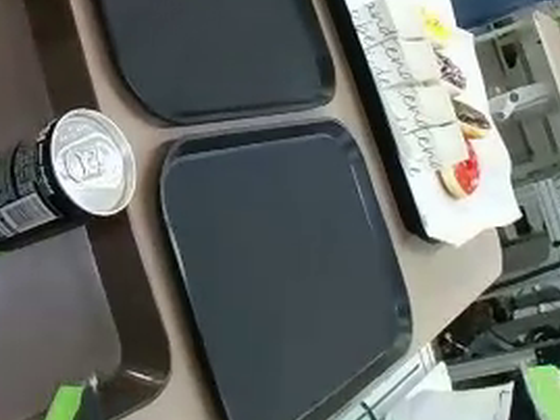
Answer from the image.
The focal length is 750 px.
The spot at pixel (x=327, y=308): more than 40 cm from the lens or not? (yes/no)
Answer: yes
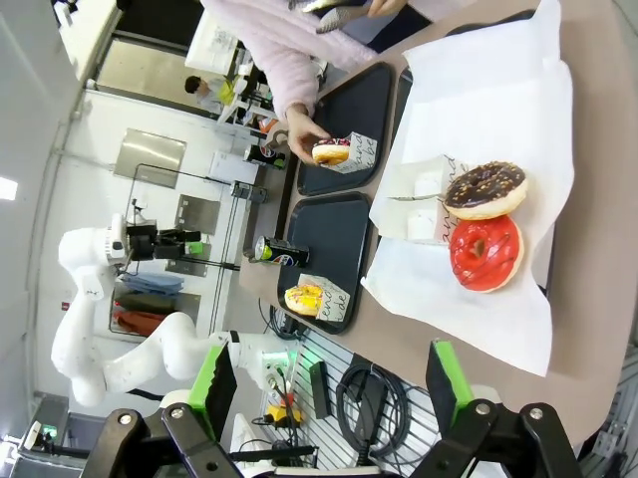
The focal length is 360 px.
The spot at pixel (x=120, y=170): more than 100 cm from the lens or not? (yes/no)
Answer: yes
